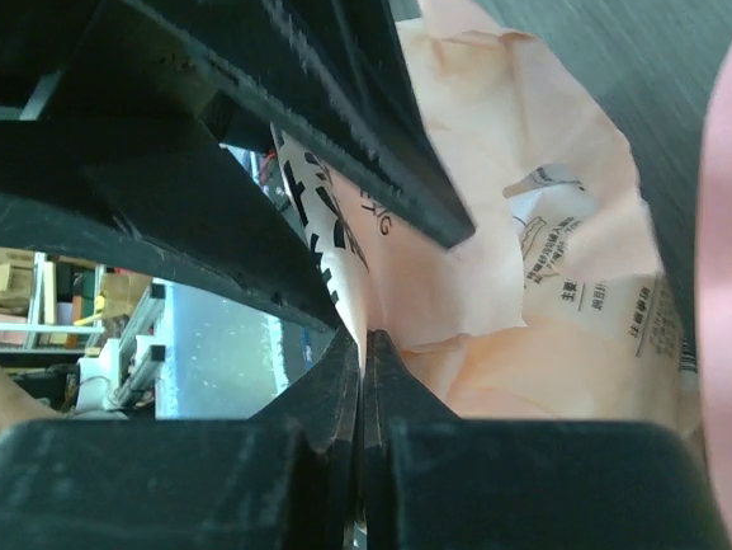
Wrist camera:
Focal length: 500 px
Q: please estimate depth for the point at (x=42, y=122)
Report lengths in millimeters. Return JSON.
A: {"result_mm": 107}
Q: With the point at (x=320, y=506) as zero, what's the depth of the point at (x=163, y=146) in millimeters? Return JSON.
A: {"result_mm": 79}
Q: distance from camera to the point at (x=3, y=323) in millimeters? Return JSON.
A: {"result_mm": 3137}
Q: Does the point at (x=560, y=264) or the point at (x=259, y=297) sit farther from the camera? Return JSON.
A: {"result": "point at (x=560, y=264)"}
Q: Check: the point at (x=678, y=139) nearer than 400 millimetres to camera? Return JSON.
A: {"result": true}
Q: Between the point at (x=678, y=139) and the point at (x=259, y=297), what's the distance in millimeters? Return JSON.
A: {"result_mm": 200}
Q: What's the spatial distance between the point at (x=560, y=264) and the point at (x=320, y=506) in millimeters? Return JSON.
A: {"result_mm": 135}
